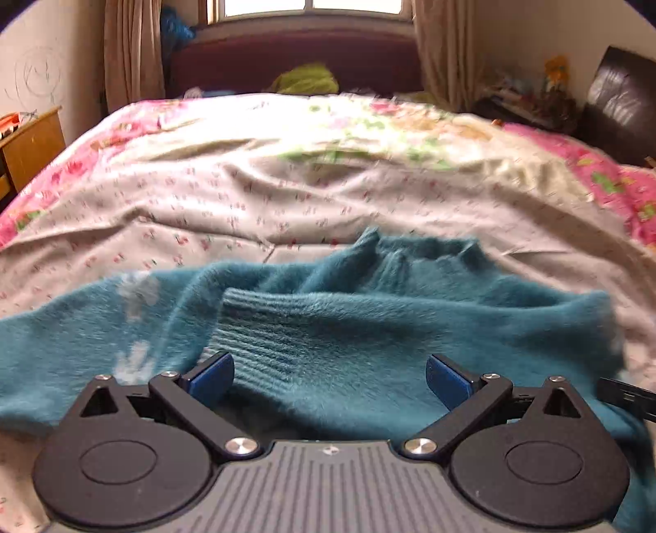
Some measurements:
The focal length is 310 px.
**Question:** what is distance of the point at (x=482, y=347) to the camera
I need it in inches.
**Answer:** Approx. 7.6 inches

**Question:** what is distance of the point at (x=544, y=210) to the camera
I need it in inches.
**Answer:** Approx. 14.8 inches

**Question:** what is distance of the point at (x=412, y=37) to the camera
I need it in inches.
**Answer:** Approx. 56.1 inches

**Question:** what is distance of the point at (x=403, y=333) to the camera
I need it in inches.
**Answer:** Approx. 7.8 inches

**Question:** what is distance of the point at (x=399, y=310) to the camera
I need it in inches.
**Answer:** Approx. 8.3 inches

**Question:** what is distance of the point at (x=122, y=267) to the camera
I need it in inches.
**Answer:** Approx. 9.6 inches

